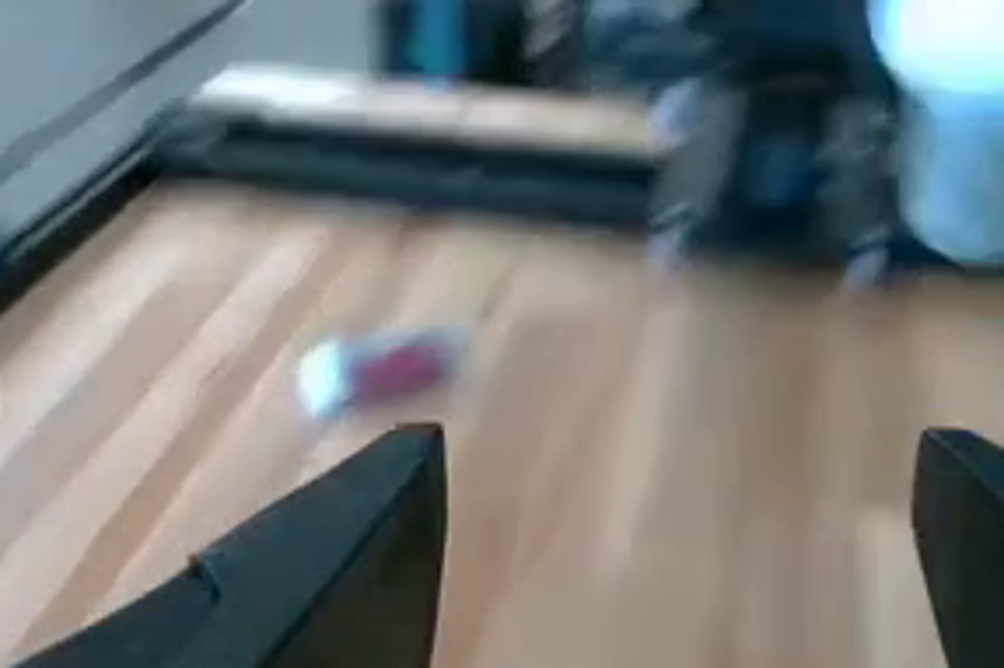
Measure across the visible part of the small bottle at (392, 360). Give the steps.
Physical size ≈ 8.0 cm
Opposite edges: (300, 387), (468, 338)
Size in the image = √((468 − 300)² + (387 − 338)²) = 175 px
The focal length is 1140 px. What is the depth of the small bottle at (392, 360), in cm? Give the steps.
Distance from the camera = focal length × physical size / size in the image = 1140 × 8.0 / 175 = 52.1 cm
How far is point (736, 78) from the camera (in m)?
0.594
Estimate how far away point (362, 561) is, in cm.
7.6
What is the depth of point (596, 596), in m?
0.405
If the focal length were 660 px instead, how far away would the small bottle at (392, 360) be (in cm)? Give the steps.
Distance from the camera = focal length × physical size / size in the image = 660 × 8.0 / 175 = 30.2 cm
